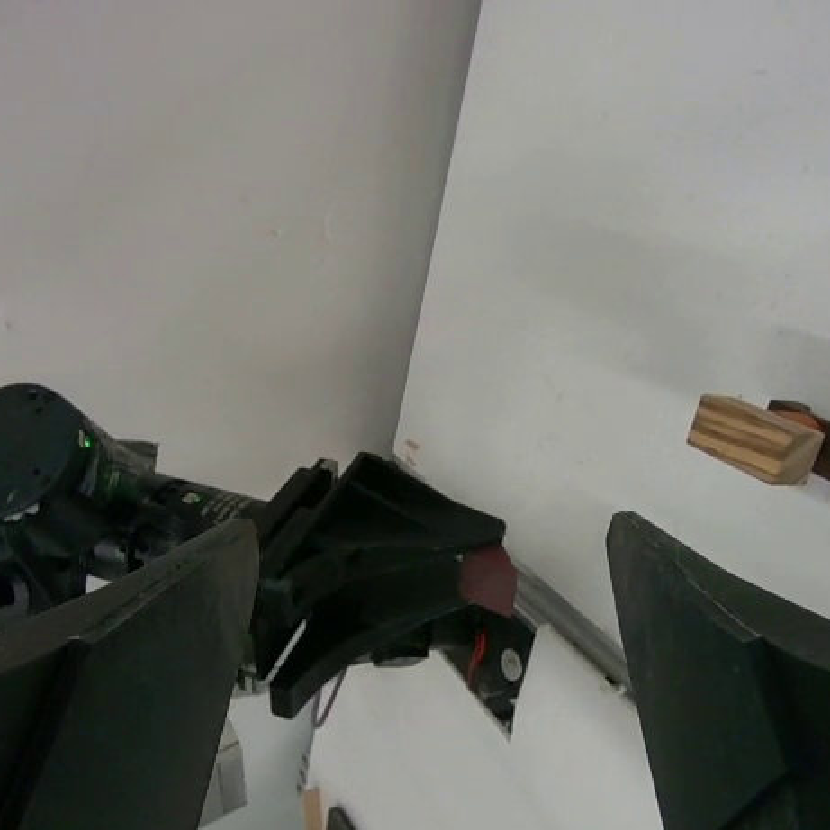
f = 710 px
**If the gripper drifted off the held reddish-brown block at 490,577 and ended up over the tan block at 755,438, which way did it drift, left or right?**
right

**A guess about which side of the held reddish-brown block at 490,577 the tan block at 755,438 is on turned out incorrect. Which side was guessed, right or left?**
left

